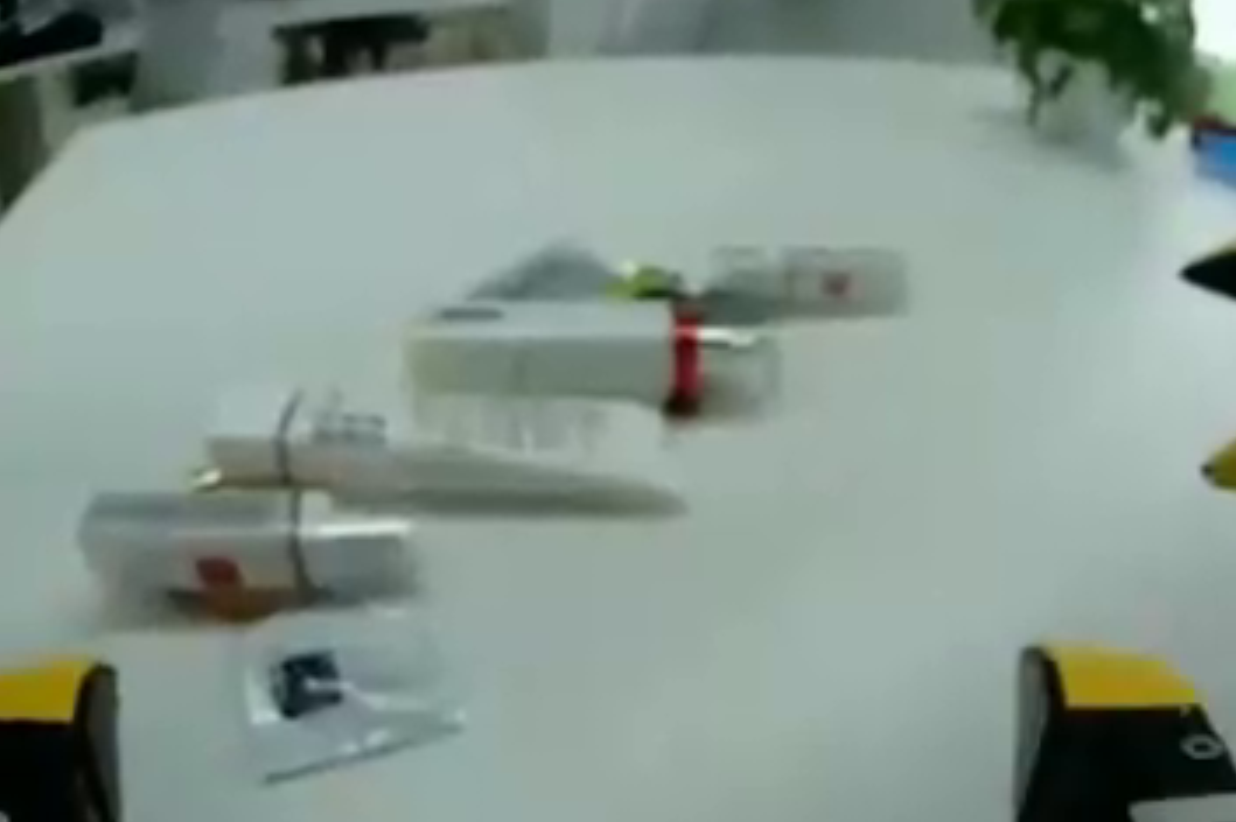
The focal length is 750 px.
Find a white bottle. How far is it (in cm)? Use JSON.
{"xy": [453, 449], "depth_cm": 27.9}
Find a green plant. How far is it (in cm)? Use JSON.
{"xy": [1097, 8], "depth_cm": 74.0}
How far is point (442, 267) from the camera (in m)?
0.47
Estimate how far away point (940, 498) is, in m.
0.28
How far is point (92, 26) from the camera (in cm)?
187.1
